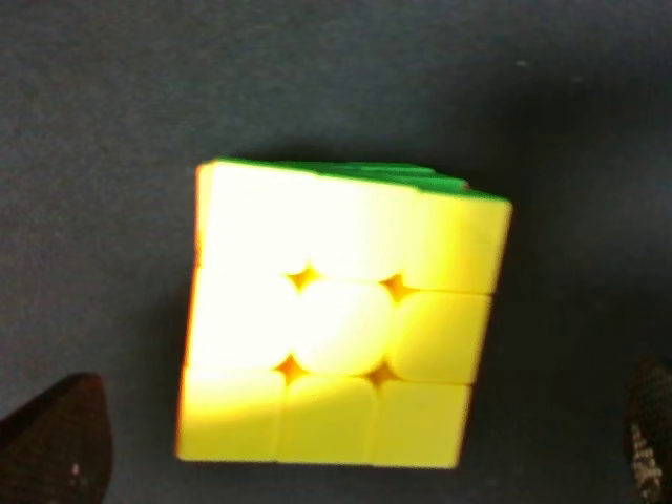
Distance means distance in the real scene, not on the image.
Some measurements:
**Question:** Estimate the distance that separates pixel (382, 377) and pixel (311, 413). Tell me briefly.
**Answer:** They're about 0.015 meters apart.

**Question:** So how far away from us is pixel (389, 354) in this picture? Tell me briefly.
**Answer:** 0.123 meters.

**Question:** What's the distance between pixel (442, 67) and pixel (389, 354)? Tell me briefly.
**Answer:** 0.082 meters

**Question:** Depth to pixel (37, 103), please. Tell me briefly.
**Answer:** About 0.151 meters from the camera.

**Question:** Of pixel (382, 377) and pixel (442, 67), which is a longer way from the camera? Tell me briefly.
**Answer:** My answer is pixel (442, 67).

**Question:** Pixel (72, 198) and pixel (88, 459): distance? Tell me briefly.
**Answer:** Looks like 0.075 meters.

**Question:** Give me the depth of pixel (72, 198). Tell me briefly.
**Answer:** Roughly 0.156 meters from the viewpoint.

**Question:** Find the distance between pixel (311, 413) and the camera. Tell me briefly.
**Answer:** Around 0.122 meters.

